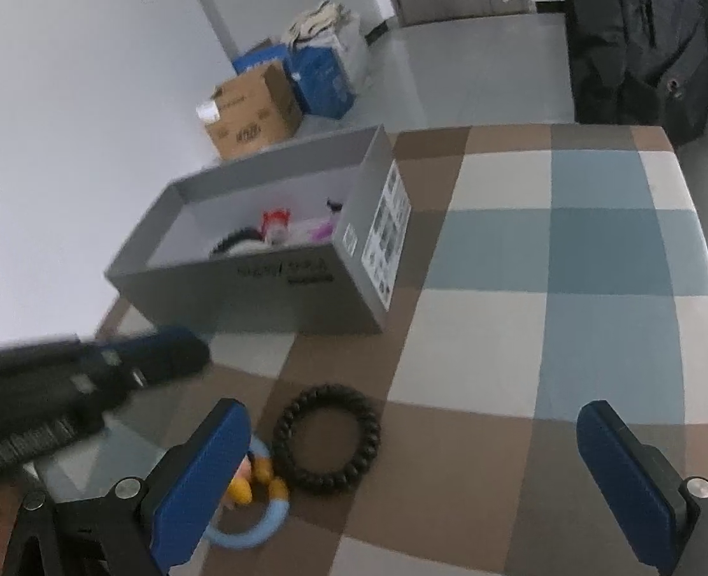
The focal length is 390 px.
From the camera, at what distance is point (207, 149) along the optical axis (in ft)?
3.994

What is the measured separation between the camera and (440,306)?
0.628 feet

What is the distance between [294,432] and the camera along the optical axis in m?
0.177

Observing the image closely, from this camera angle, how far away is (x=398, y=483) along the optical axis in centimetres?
14.3

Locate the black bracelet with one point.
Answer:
(327,440)

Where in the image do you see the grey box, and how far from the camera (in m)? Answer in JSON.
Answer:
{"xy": [253, 286], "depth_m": 0.189}

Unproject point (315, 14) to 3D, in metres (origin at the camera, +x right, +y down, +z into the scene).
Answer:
(-0.186, -1.014, 1.214)

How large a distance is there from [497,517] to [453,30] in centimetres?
237.1

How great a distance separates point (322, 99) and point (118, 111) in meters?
0.716

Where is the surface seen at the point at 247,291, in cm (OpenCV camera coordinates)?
(-5.4, 0.2, 19.3)

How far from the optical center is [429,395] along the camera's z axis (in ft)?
0.535

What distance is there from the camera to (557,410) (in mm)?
135

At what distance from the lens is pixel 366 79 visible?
153.7 cm

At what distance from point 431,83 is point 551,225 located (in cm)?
143.8

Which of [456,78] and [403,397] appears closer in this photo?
[403,397]

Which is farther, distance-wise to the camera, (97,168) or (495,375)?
(97,168)

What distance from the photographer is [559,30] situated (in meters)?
1.468

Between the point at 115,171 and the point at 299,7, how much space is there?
1175 mm

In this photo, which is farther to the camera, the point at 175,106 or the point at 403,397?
the point at 175,106
